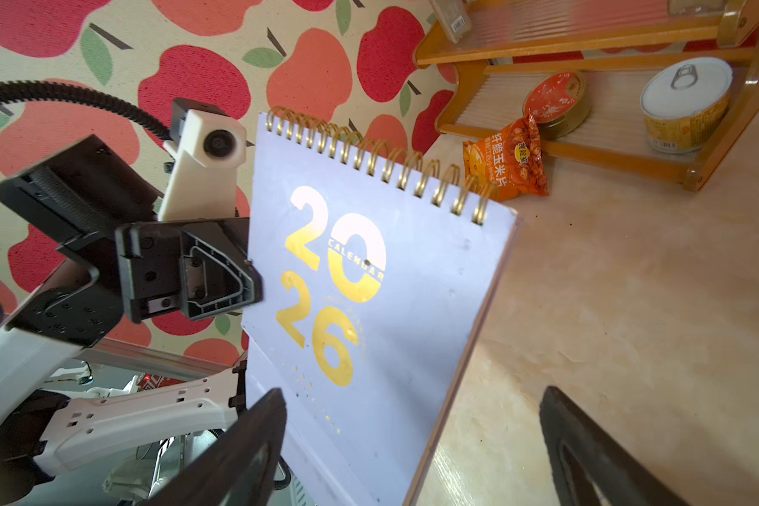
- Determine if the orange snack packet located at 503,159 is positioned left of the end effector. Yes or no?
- No
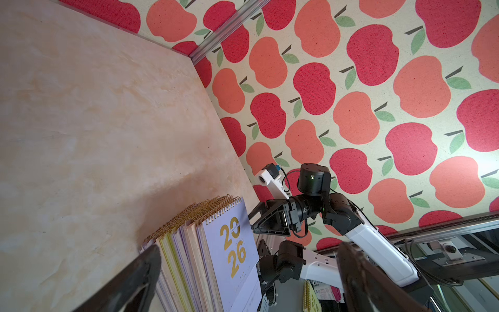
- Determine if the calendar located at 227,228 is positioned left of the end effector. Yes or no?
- Yes
